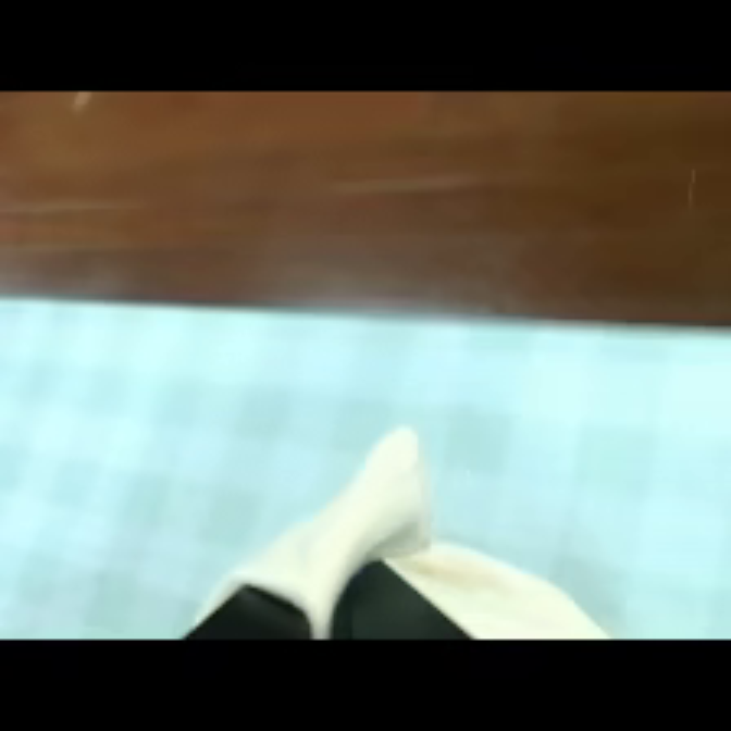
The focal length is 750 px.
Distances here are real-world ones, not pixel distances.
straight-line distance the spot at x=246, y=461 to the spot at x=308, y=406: 5.6 centimeters
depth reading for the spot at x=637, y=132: 45.2 centimeters
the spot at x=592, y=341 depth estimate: 43.1 centimeters
